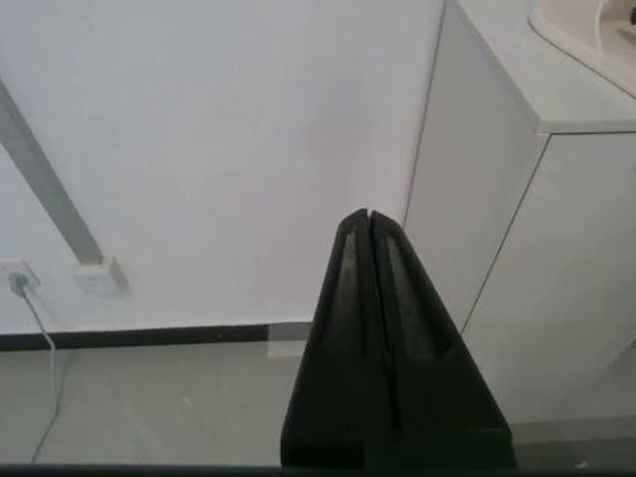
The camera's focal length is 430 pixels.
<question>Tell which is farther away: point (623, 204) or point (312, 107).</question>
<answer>Point (312, 107)</answer>
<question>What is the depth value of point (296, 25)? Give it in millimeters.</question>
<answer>468 millimeters</answer>
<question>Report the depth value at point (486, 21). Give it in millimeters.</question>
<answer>358 millimeters</answer>
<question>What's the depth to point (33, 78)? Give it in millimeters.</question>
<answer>497 millimeters</answer>
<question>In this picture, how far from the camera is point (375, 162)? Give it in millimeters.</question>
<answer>591 millimeters</answer>
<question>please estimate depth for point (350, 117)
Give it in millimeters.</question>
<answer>543 millimeters</answer>
